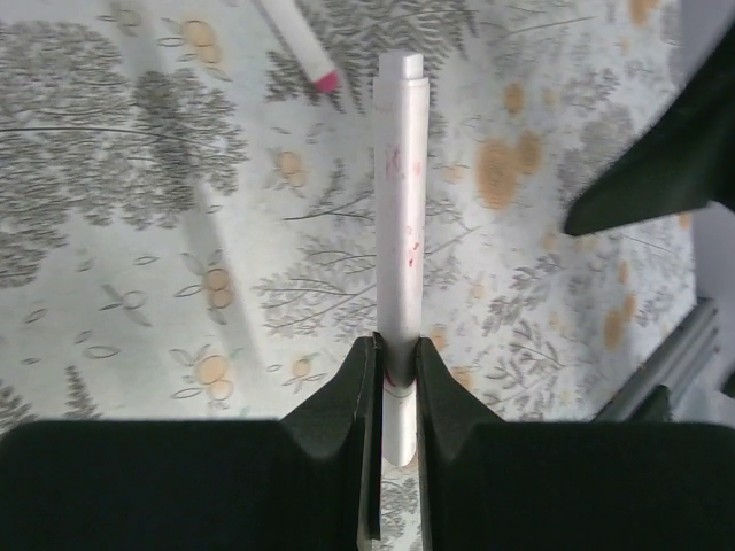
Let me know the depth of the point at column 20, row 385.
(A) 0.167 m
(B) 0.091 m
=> A
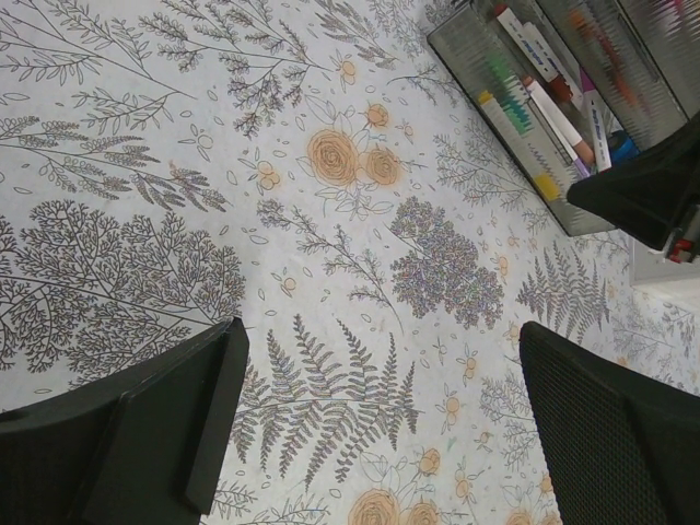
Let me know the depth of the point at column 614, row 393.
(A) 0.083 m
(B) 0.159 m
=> A
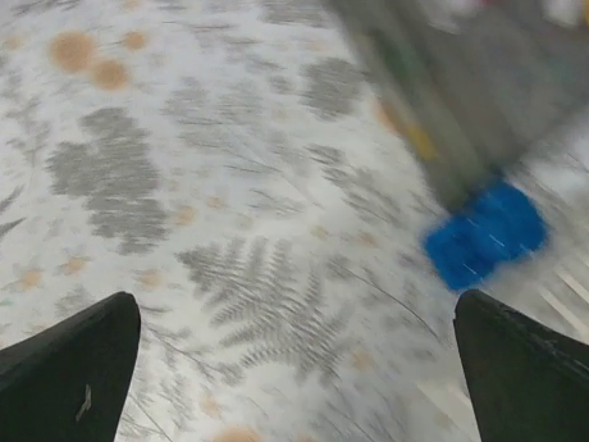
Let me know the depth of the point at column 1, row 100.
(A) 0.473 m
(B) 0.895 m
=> A
